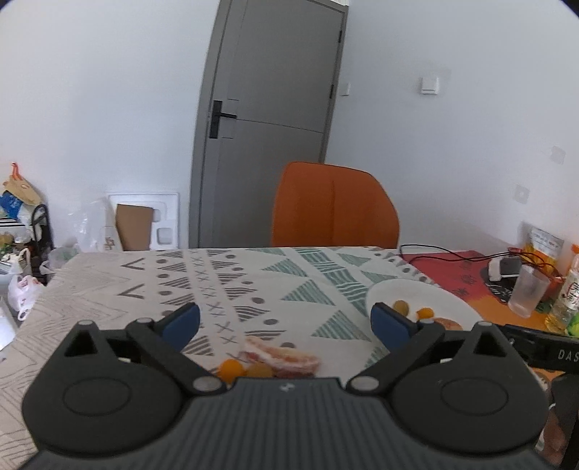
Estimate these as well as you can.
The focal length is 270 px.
Looking at the spot at <286, 44> and the spot at <429, 160>, what sits nearer the lens is the spot at <429, 160>.
From where the picture was taken, the spot at <206, 100> is about 1.37 m away.
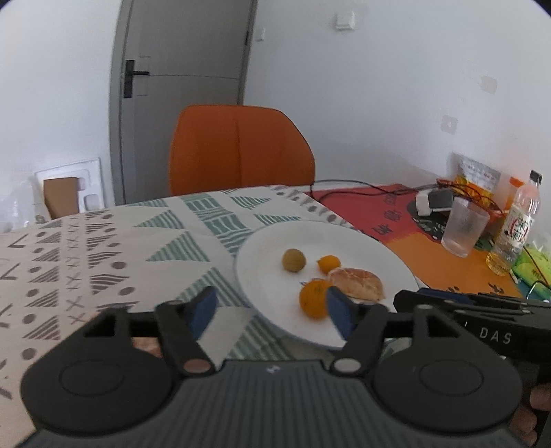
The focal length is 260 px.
Looking at the spot at <89, 189> and the spot at <440, 273>, what sits nearer the lens is the spot at <440, 273>.
From where the picture was taken, the spot at <466, 199> is about 0.47 m away.
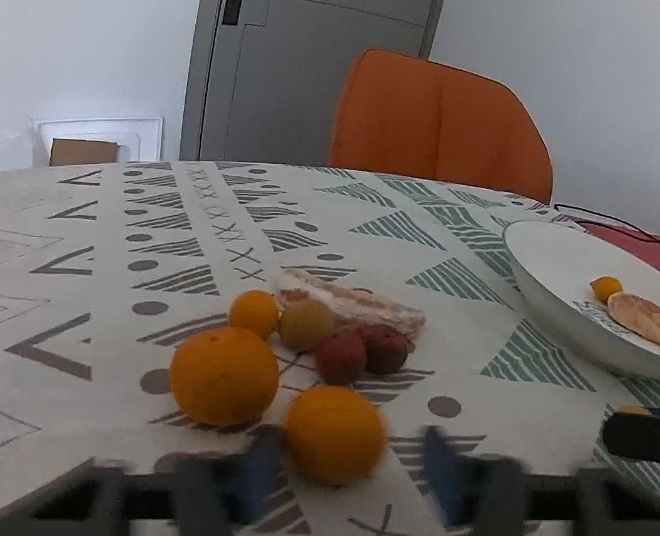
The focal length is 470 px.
Looking at the spot at <388, 119> and the spot at <311, 407>, what sits nearer the lens is the spot at <311, 407>.
From where the picture was taken, the spot at <62, 20> is about 1.21 m away.
